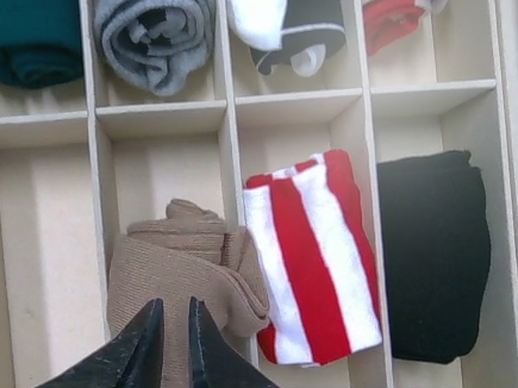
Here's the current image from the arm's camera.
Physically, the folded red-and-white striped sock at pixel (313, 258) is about 84 mm in length.
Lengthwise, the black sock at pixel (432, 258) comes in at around 89 mm.
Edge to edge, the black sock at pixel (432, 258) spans 44 mm.
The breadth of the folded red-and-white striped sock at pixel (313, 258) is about 46 mm.
